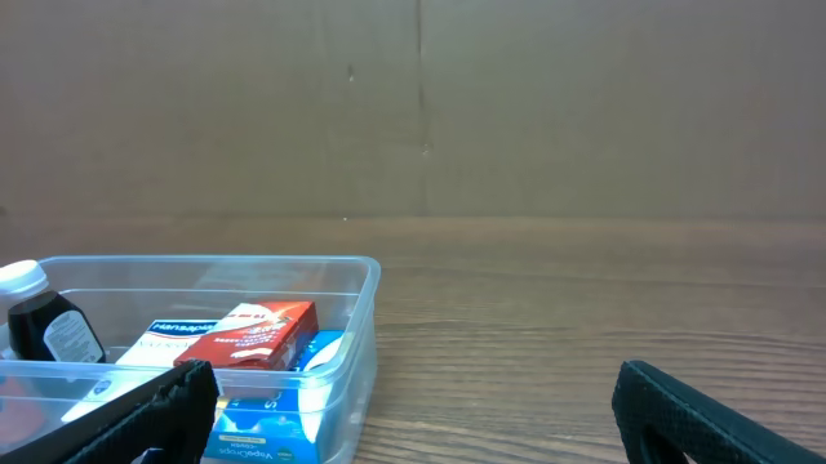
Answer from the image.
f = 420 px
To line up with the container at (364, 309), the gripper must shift left.
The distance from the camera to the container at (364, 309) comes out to 26.9 cm.
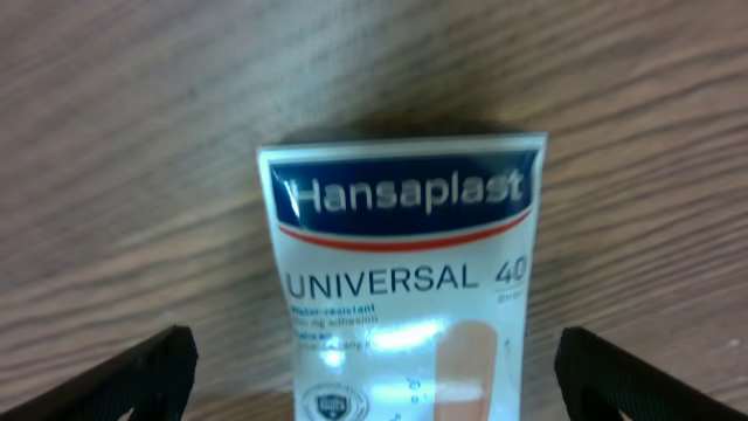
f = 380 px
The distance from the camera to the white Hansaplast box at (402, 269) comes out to 10.7 cm.
